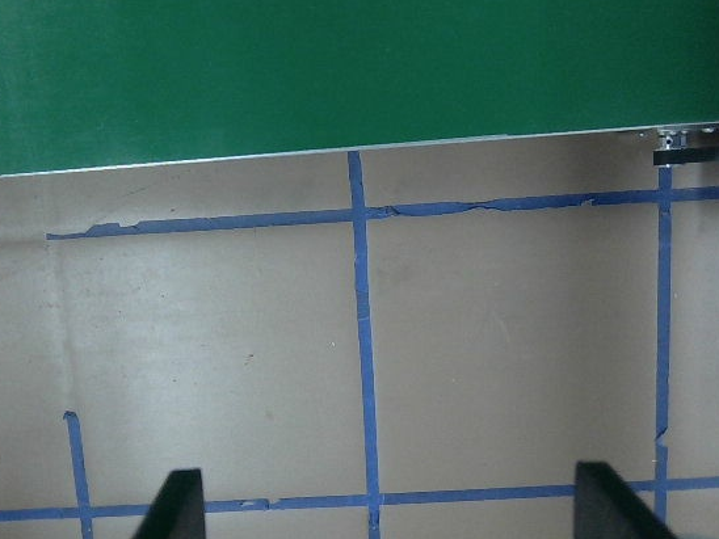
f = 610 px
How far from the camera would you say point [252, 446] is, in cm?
51.1
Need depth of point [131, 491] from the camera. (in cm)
51.6
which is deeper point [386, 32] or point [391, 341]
point [391, 341]
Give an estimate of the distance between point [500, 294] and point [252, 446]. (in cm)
24.0
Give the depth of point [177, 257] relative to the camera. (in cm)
48.6
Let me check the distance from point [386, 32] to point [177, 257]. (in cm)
23.7
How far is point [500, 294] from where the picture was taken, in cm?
49.3
